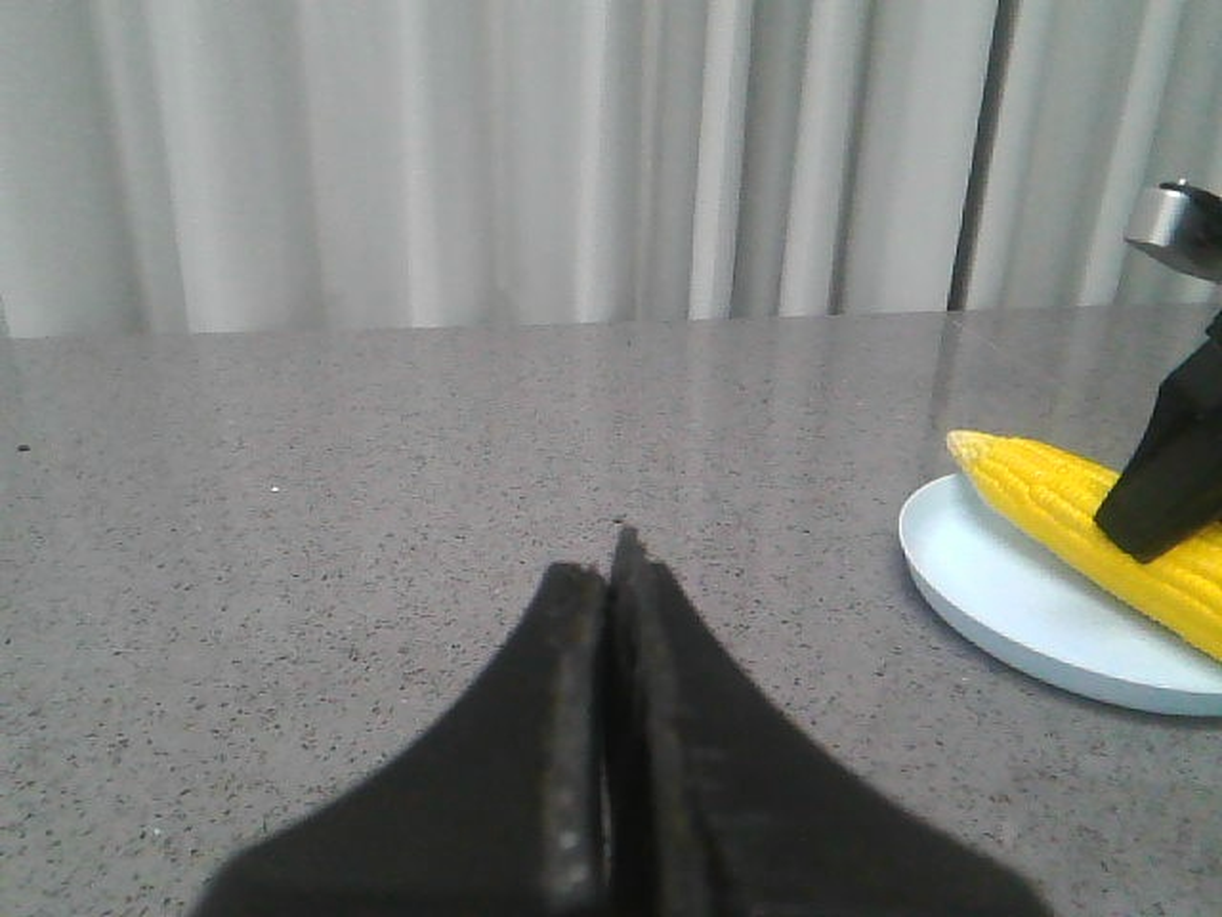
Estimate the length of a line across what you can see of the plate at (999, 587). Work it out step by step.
True size ~ 14.4 cm
Edge pixels: (902, 511), (1177, 713)
Apparent size = sqrt((1177 - 902)**2 + (713 - 511)**2) = 341 px
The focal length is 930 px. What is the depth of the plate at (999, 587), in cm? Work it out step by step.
Distance = focal length * true size / apparent size = 930 * 14.4 / 341 = 39.3 cm
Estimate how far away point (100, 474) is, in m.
0.530
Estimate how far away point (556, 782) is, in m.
0.070
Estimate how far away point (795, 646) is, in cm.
39.6
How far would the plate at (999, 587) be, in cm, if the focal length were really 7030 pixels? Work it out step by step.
Distance = focal length * true size / apparent size = 7030 * 14.4 / 341 = 296.9 cm
